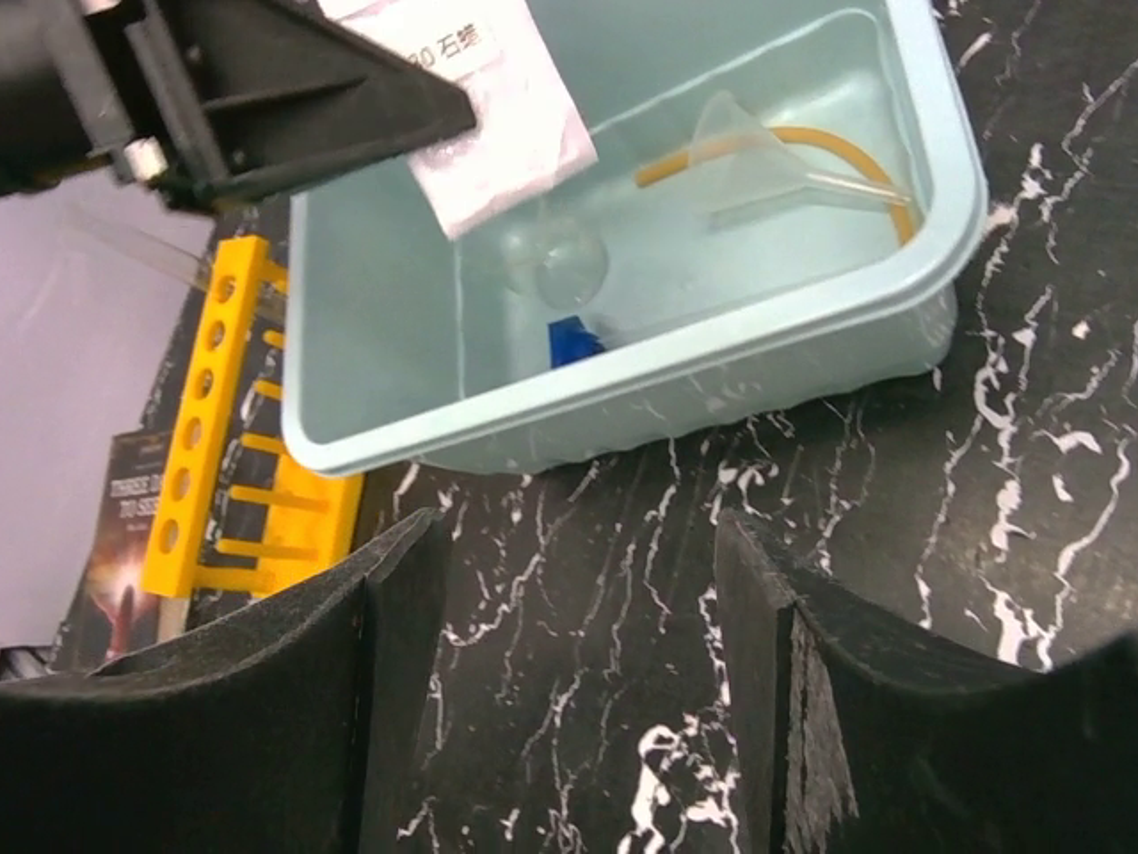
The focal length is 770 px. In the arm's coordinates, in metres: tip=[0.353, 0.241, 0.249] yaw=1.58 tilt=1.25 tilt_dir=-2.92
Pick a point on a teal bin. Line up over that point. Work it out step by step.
Teal bin: at (760, 310)
Spot straight below the gripper: (872, 613)
Offset right in the picture ≈ 0.011 m (measured parallel to the ground, though from here the point appears left of the landing spot)
Offset up in the picture ≈ 0.080 m
Picture right, in the arm's axes = (cos(yaw), sin(yaw)) = (cos(1.58), sin(1.58)) = (-0.009, 1.000)
Picture up, in the arm's axes = (-sin(yaw), cos(yaw)) = (-1.000, -0.009)
Move = offset right × picture right + offset up × picture up = 0.011 × (-0.009, 1.000) + 0.080 × (-1.000, -0.009) = (-0.080, 0.010) m
New position = tip + move = (0.353, 0.241) + (-0.080, 0.010) = (0.273, 0.251) m
Distance to move = √((-0.080)² + 0.010²) = 0.081 m
Lined up already (within 0.02 m)? 0.081 ≥ 0.02, so no
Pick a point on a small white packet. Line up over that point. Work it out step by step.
Small white packet: at (473, 40)
Spot straight below the gripper: (872, 613)
Offset right in the picture ≈ -0.056 m
Offset up in the picture ≈ 0.168 m
Picture right, in the arm's axes = (cos(yaw), sin(yaw)) = (cos(1.58), sin(1.58)) = (-0.009, 1.000)
Picture up, in the arm's axes = (-sin(yaw), cos(yaw)) = (-1.000, -0.009)
Move = offset right × picture right + offset up × picture up = -0.056 × (-0.009, 1.000) + 0.168 × (-1.000, -0.009) = (-0.167, -0.058) m
New position = tip + move = (0.353, 0.241) + (-0.167, -0.058) = (0.186, 0.183) m
Distance to move = √((-0.167)² + (-0.058)²) = 0.177 m
Lined up already (within 0.02 m)? 0.177 ≥ 0.02, so no
